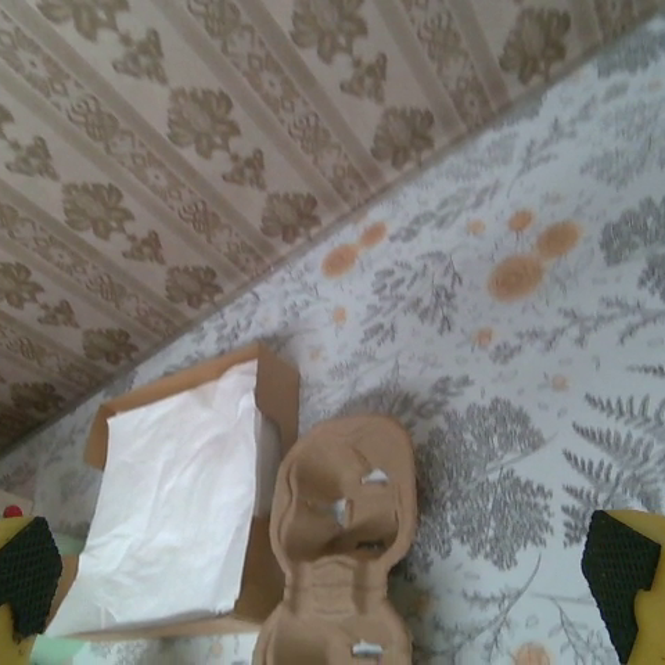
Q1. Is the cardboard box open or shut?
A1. Open

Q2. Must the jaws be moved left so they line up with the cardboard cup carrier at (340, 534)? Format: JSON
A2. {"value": false}

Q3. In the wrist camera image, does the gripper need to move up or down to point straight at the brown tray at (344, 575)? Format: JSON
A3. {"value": "down"}

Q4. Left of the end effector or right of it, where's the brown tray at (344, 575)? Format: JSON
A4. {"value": "right"}

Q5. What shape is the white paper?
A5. The white paper is roughly rectangular.

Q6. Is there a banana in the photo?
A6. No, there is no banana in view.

